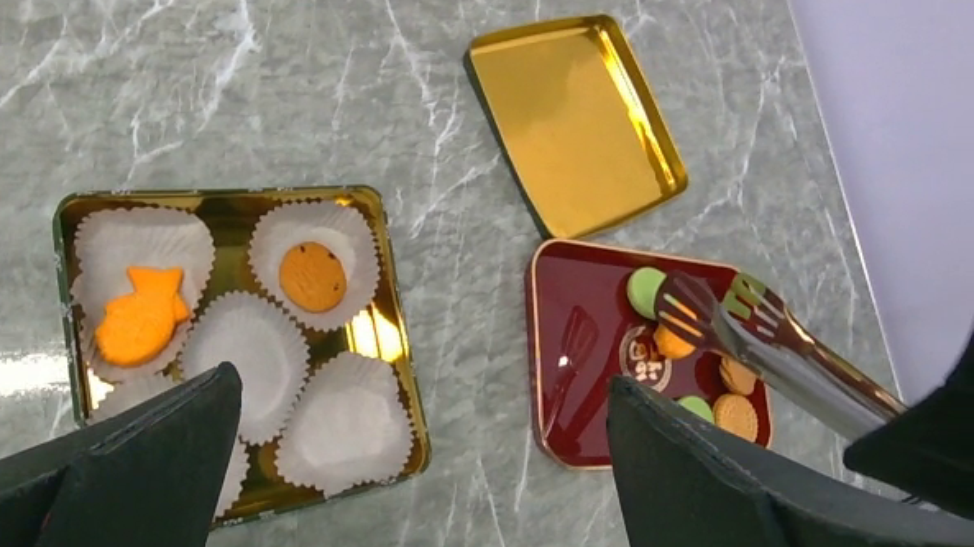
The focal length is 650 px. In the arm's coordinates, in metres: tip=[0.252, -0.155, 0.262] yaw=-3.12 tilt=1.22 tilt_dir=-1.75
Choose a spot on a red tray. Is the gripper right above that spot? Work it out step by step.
Red tray: at (577, 280)
Where the gripper would land: (227, 448)
Offset right in the picture: about 0.245 m
Offset up in the picture: about 0.139 m
Picture right, in the arm's axes = (cos(yaw), sin(yaw)) = (cos(-3.12), sin(-3.12)) = (-1.000, -0.022)
Picture up, in the arm's axes = (-sin(yaw), cos(yaw)) = (0.022, -1.000)
Move = offset right * picture right + offset up * picture up = 0.245 * (-1.000, -0.022) + 0.139 * (0.022, -1.000) = (-0.242, -0.144) m
Target = tip + move = (0.252, -0.155) + (-0.242, -0.144) = (0.010, -0.299) m
Length of the move = sqrt((-0.242)^2 + (-0.144)^2) = 0.282 m
Lined up (within 0.02 m)? 0.282 >= 0.02, so no
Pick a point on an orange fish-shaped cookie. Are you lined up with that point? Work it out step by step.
Orange fish-shaped cookie: at (140, 322)
Where the gripper would land: (227, 448)
Offset right in the picture: about -0.055 m
Offset up in the picture: about 0.060 m
Picture right, in the arm's axes = (cos(yaw), sin(yaw)) = (cos(-3.12), sin(-3.12)) = (-1.000, -0.022)
Picture up, in the arm's axes = (-sin(yaw), cos(yaw)) = (0.022, -1.000)
Move = offset right * picture right + offset up * picture up = -0.055 * (-1.000, -0.022) + 0.060 * (0.022, -1.000) = (0.056, -0.059) m
Target = tip + move = (0.252, -0.155) + (0.056, -0.059) = (0.308, -0.214) m
Length of the move = sqrt(0.056^2 + (-0.059)^2) = 0.081 m
Lined up (within 0.02 m)? 0.081 >= 0.02, so no
